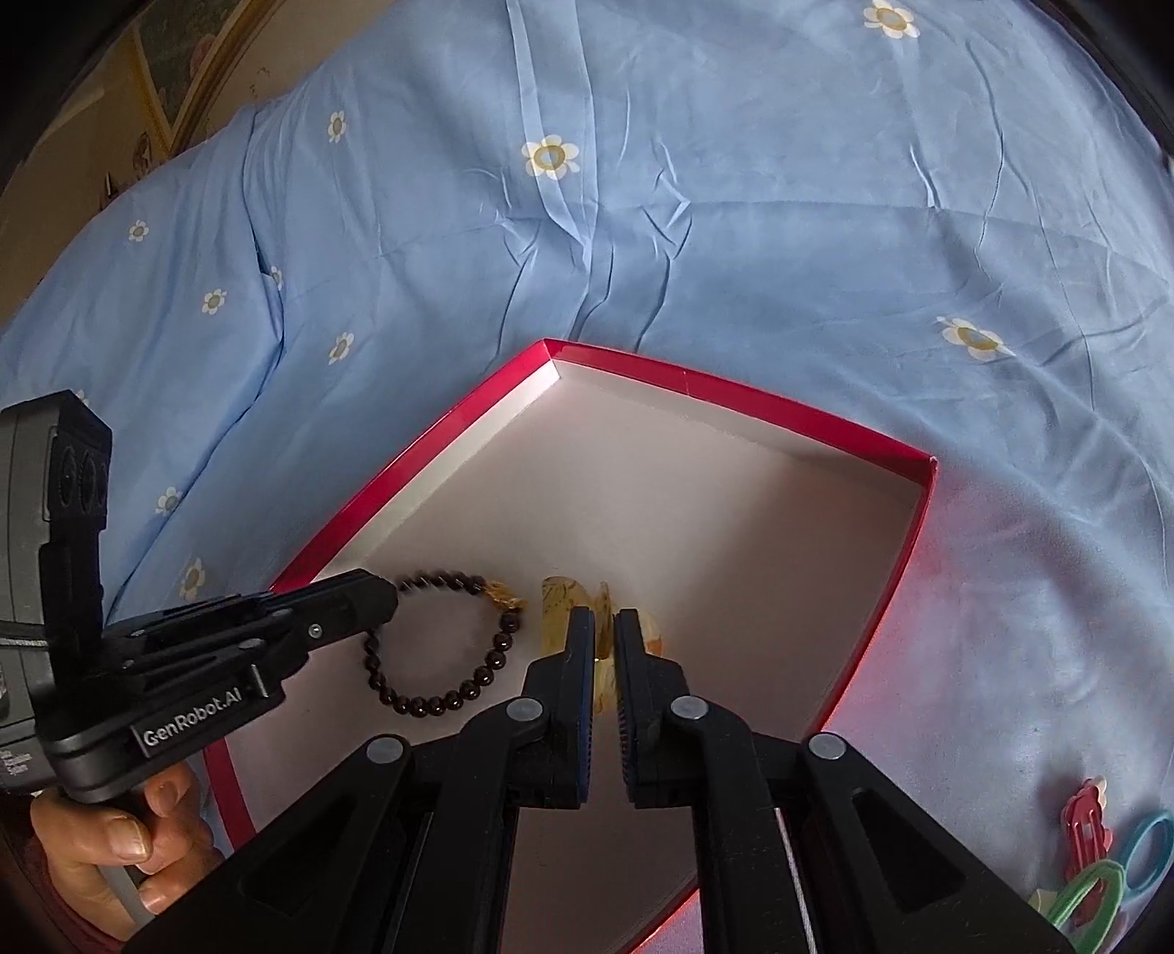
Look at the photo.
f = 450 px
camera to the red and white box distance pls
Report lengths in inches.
6.1 inches

